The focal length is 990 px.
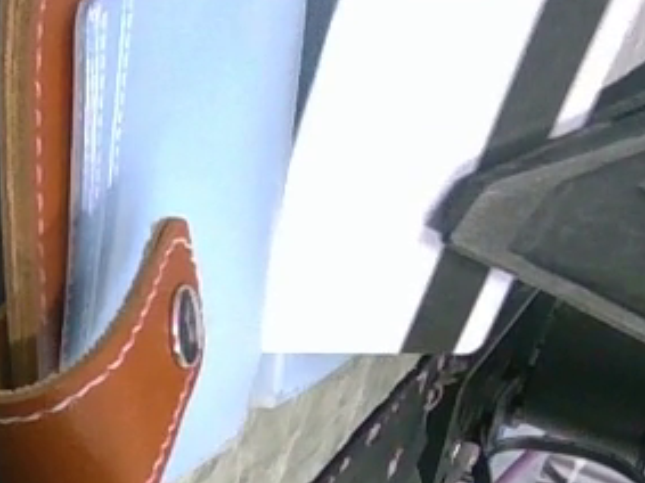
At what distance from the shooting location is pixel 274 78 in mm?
152

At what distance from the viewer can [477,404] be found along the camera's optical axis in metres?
0.402

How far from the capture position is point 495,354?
0.402 metres

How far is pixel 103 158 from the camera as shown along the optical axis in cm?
11.2

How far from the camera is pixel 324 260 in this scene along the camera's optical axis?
17.7 centimetres

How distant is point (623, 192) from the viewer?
0.192m

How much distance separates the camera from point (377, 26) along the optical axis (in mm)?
162

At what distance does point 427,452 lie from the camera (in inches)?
15.05

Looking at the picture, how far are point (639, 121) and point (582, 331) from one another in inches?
10.18

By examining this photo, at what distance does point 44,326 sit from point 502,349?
1.055ft

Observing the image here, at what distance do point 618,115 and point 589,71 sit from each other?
0.53 inches

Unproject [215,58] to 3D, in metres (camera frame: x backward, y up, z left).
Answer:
(-0.133, 0.024, 0.015)

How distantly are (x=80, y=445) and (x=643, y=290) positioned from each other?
13.8 cm

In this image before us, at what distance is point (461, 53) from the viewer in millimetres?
171

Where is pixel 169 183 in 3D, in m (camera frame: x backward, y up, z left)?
(-0.130, 0.008, 0.020)

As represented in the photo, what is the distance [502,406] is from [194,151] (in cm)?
30.5

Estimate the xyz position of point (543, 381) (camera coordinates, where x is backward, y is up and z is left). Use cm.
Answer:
(-43.1, -5.9, -8.8)
